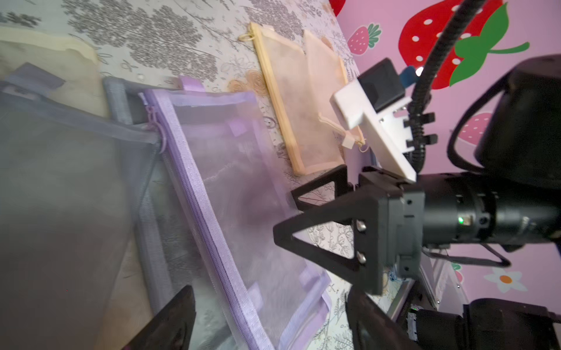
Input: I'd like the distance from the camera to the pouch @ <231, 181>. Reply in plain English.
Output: The camera sees the pouch @ <231, 181> at a depth of 20 centimetres.
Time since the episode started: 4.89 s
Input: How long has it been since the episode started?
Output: 4.89 seconds
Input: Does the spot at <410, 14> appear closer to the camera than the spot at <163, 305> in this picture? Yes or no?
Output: no
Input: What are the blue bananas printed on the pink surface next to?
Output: The fruits printed on the pink surface are strawberries, not blue bananas.
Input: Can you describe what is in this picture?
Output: A black robot arm with a gripper is over a table with a patterned cover, where several mesh pouches with purple, grey and yellow edging are lying, next to a pink surface with strawberry pictures.
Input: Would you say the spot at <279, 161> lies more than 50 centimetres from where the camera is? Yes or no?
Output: no
